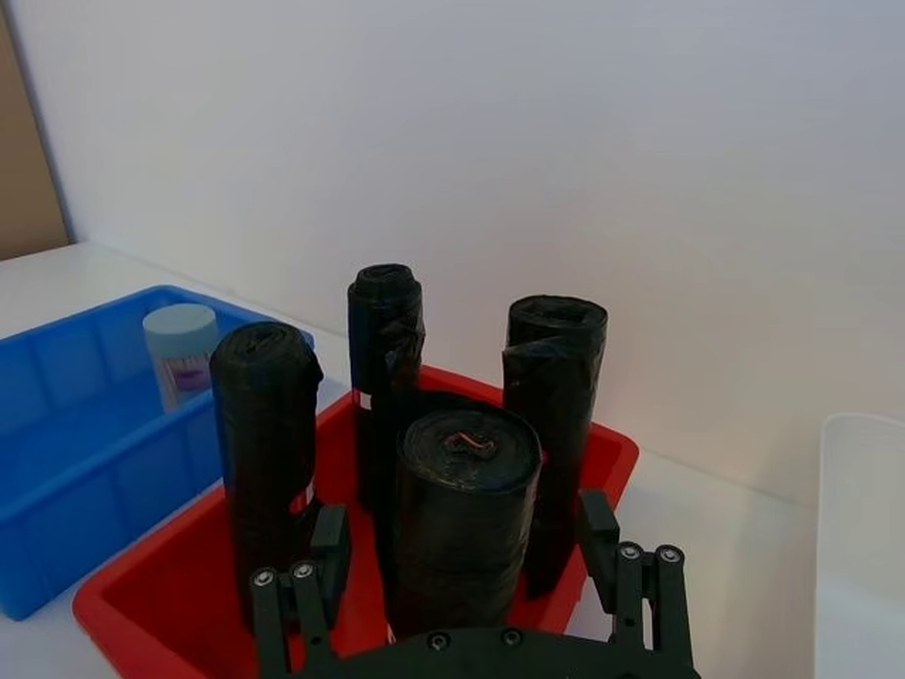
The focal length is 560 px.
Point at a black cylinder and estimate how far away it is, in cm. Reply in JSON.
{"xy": [265, 371], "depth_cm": 20.8}
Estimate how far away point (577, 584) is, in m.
0.246
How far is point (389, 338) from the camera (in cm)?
29.3
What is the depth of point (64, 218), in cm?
75.4
